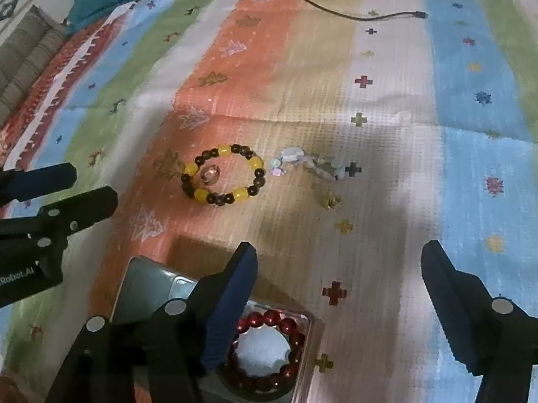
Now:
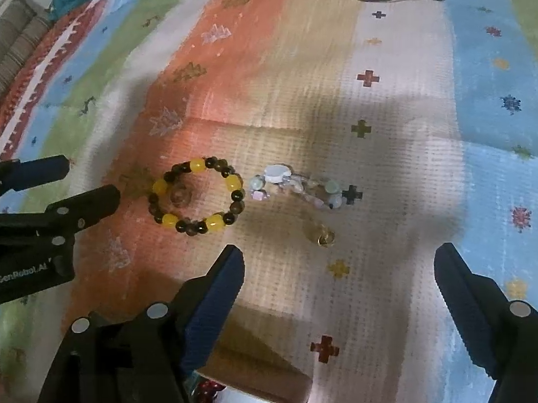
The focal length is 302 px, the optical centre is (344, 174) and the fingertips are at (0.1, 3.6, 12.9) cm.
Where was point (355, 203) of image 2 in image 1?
[356, 176]
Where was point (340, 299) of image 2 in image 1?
[346, 249]
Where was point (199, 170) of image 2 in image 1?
[225, 154]
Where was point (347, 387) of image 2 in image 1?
[355, 325]
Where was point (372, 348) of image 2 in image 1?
[375, 289]
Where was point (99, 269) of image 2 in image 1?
[131, 239]
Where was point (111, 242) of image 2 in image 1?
[145, 214]
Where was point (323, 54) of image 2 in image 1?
[326, 63]
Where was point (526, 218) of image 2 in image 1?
[499, 186]
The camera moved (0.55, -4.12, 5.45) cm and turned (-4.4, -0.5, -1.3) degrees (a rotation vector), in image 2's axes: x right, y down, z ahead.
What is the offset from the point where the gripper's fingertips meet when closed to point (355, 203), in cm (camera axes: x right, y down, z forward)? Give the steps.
In image 1: (356, 176)
Lens distortion: small
Without the rotation = (356, 176) rotated by (4.4, 0.5, 1.3) degrees = (359, 153)
Parallax in y = 153 - 203 = -50 px
Pixels from centre = 153 - 174 = -21 px
Depth = (focal length * move down - pixels from centre * move ahead) / parallax = (302 * (-4.12) - (-21) * 5.45) / (-50) = (-1244.24 - (-114.45)) / (-50) = -1129.79 / (-50) = 22.6 cm
Right of the camera = (x - centre x) * depth / focal length = (355 - 344) * 22.6 / 302 = 0.8 cm
Down from the camera = (y - centre y) * depth / focal length = (203 - 174) * 22.6 / 302 = 2.2 cm
Offset = (right, down, depth) - fingertips = (0.8, 2.2, 22.6) - (0.1, 3.6, 12.9) = (0.7, -1.4, 9.7) cm
Would the fingertips close on that exact spot? no
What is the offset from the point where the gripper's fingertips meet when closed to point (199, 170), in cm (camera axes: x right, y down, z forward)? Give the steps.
In image 1: (225, 154)
Lens distortion: large, but it has little effect on this depth
Without the rotation = (225, 154) rotated by (4.4, 0.5, 1.3) degrees = (228, 128)
Parallax in y = 128 - 170 = -42 px
Pixels from centre = 128 - 174 = -46 px
Depth = (focal length * move down - pixels from centre * move ahead) / parallax = (302 * (-4.12) - (-46) * 5.45) / (-42) = (-1244.24 - (-250.7)) / (-42) = -993.54 / (-42) = 23.7 cm
Right of the camera: about -12.4 cm
Down from the camera: about -0.4 cm
Offset = (right, down, depth) - fingertips = (-12.4, -0.4, 23.7) - (0.1, 3.6, 12.9) = (-12.5, -4.0, 10.8) cm
Would the fingertips close on that exact spot? no
